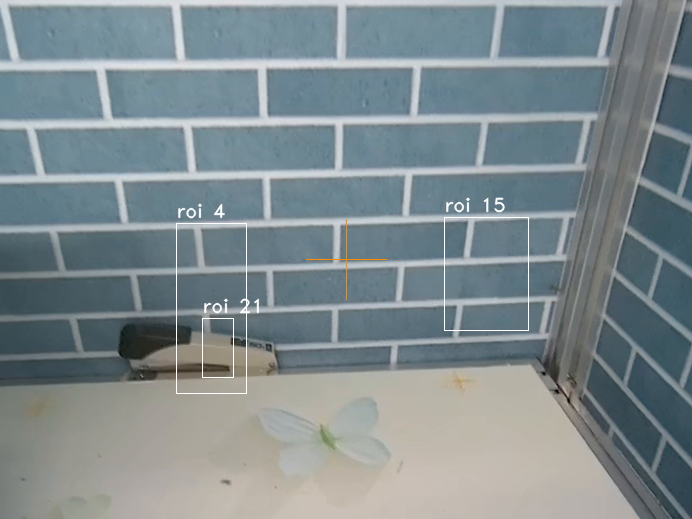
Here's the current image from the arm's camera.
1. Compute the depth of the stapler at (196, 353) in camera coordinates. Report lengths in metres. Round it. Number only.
0.50
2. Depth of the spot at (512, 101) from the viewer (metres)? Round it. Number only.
0.49
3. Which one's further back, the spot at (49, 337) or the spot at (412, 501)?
spot at (49, 337)
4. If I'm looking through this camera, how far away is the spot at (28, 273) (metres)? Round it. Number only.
0.50
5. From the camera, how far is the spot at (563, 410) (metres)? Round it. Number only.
0.49
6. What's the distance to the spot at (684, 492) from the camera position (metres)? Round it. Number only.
0.44
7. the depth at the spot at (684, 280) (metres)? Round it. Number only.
0.46
